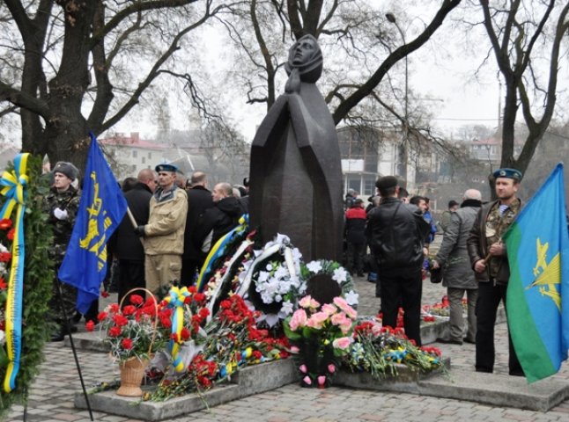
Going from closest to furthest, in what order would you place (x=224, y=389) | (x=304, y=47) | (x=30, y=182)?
(x=30, y=182) < (x=224, y=389) < (x=304, y=47)

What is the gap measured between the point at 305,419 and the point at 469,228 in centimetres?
503

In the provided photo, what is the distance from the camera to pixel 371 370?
809cm

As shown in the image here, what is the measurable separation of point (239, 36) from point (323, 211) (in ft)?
51.4

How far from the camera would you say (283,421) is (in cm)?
669

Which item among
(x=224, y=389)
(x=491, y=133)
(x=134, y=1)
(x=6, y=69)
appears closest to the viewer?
(x=224, y=389)

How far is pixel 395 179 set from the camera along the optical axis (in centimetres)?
955

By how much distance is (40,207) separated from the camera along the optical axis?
587cm

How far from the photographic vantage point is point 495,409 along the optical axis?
24.0ft

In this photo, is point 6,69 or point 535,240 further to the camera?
point 6,69

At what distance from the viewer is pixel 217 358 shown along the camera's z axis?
297 inches

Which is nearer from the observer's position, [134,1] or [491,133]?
[134,1]

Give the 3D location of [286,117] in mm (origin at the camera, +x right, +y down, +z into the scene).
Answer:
(22, -949, 9266)

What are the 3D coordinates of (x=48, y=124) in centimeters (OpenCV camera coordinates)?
(-435, -159, 1683)

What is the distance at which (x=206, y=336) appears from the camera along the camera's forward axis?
7.32 meters

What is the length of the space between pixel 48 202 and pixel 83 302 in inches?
85.2

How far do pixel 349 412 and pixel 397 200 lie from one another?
10.1 feet

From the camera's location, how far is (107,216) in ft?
29.2

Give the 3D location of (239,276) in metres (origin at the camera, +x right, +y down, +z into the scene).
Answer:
(-0.44, 0.64, 8.90)

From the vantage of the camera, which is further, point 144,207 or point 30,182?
point 144,207

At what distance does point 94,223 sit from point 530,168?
169 feet

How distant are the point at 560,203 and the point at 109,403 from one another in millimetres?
4014

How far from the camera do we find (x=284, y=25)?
22734 mm
